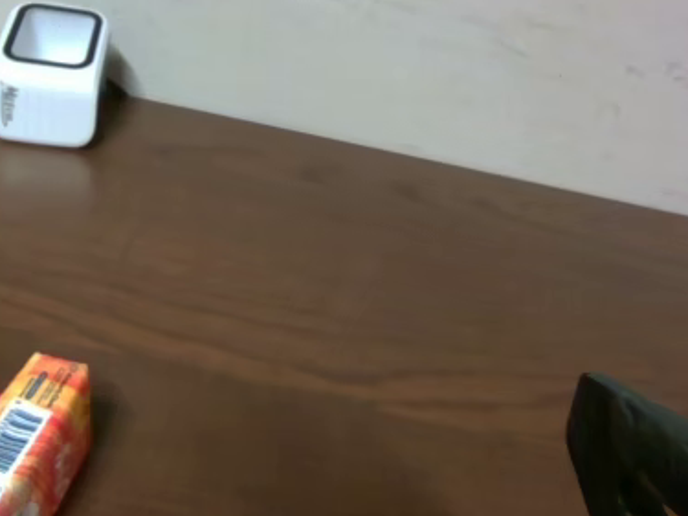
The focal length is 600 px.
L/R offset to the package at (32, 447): left: 8.1cm
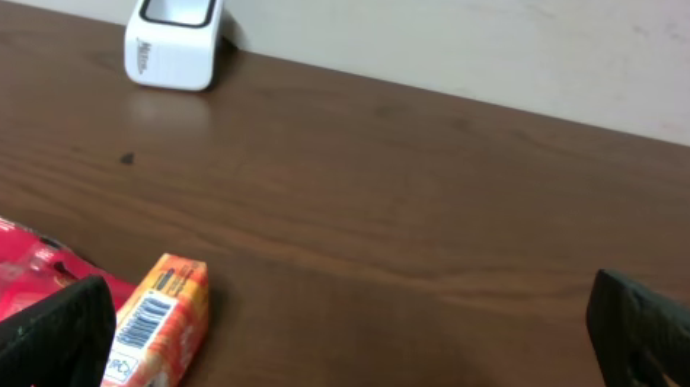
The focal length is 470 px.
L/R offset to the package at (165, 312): left: 8.2cm
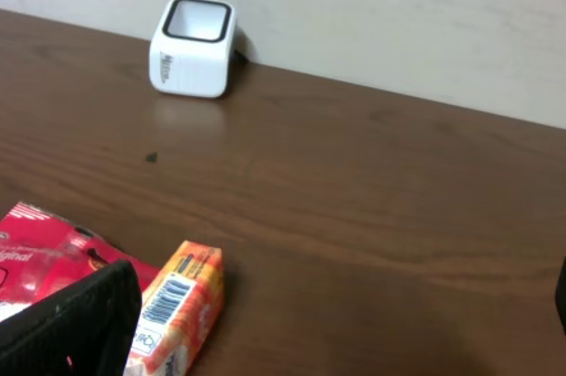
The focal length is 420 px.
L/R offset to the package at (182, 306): left: 8.1cm
